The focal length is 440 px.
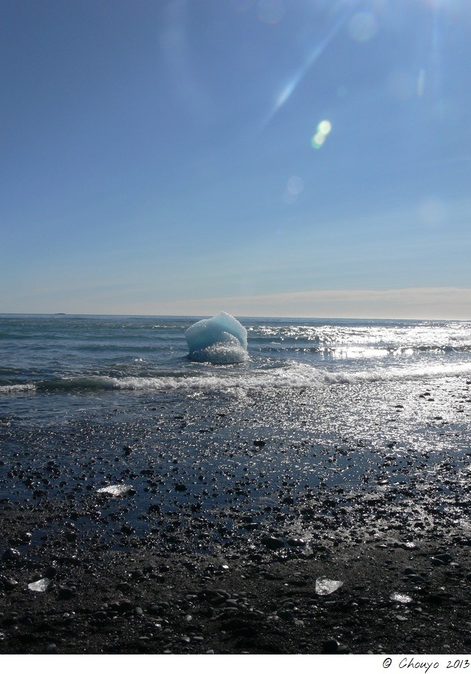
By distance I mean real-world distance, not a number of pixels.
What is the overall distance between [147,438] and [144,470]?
2.06 meters

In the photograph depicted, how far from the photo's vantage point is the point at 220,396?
49.0 feet

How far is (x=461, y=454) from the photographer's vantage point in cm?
872

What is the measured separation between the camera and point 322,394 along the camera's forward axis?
50.7 feet

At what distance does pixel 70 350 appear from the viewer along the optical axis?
29.5m

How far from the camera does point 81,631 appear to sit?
3578mm

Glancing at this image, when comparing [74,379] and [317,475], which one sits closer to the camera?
[317,475]

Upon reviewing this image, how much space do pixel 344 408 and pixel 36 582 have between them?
10.2m

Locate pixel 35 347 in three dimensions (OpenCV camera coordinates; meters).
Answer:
(-14.35, 0.75, 31.44)

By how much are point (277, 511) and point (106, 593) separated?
264 centimetres

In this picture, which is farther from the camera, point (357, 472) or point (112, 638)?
point (357, 472)

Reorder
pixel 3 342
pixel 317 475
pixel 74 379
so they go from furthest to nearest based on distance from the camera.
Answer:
1. pixel 3 342
2. pixel 74 379
3. pixel 317 475

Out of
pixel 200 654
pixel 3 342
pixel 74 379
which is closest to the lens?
pixel 200 654

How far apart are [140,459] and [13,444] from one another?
111 inches

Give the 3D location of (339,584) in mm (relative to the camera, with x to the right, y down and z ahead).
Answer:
(1024, 2437, 4309)

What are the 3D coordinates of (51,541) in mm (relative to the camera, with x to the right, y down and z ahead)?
(-2162, 2407, 5137)

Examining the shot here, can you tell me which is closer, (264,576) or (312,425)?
(264,576)

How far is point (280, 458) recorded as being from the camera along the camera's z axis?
841 cm

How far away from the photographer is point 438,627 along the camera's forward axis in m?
3.62

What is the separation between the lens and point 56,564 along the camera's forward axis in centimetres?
464

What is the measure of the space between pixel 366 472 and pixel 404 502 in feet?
4.30

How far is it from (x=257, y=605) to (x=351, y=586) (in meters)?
0.99

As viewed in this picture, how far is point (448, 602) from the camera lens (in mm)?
3973
